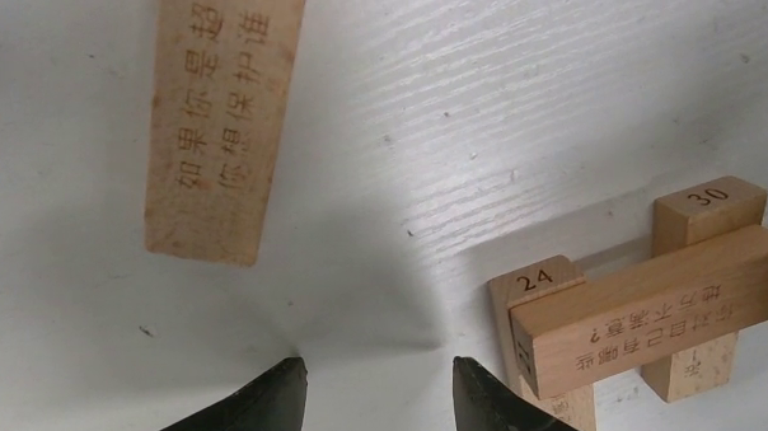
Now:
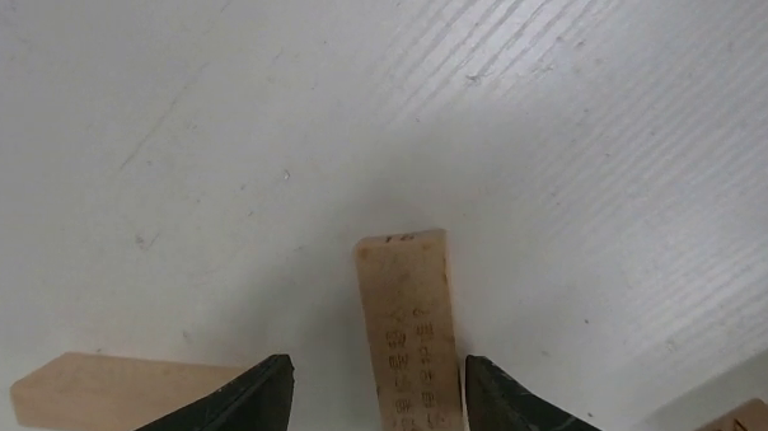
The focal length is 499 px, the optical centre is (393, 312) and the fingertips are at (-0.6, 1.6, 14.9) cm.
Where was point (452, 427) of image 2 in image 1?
[253, 193]
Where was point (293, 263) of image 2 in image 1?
out of view
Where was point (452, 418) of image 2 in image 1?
[257, 180]
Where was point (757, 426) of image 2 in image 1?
[560, 276]
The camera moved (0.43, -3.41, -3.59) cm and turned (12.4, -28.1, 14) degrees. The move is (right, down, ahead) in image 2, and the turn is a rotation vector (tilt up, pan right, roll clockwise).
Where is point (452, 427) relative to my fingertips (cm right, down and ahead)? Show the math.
In image 1: (253, 193)
Lens distortion: small
Without the rotation = (253, 193) rotated by (-12.4, 28.1, -14) degrees = (491, 311)
Shift in y = 311 − 427 = -116 px
Pixels from centre = 311 − 312 = -1 px
Depth = (focal length × move down − pixels from centre × move ahead) / shift = (499 × (-3.41) − (-1) × (-3.59)) / (-116) = (-1701.59 − 3.59) / (-116) = -1705.18 / (-116) = 14.7 cm
Right of the camera = (x − centre x) × depth / focal length = (452 − 393) × 14.7 / 499 = 1.7 cm
Down from the camera = (y − centre y) × depth / focal length = (427 − 312) × 14.7 / 499 = 3.4 cm
Offset = (right, down, depth) − fingertips = (1.7, 3.4, 14.7) − (-0.6, 1.6, 14.9) = (2.3, 1.8, -0.2) cm
Is that point where the fingertips would close? maybe
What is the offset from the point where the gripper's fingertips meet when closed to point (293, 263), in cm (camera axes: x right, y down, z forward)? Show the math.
In image 1: out of view, so can't triangulate
Depth by eye ≈ 15.0 cm
Right of the camera = (x − centre x) × depth / focal length = (293 − 393) × 15.0 / 499 = -3.0 cm
Down from the camera = (y − centre y) × depth / focal length = (263 − 312) × 15.0 / 499 = -1.5 cm
Offset = (right, down, depth) − fingertips = (-3.0, -1.5, 15.0) − (-0.6, 1.6, 14.9) = (-2.4, -3.1, 0.1) cm
Is that point where the fingertips would close? no
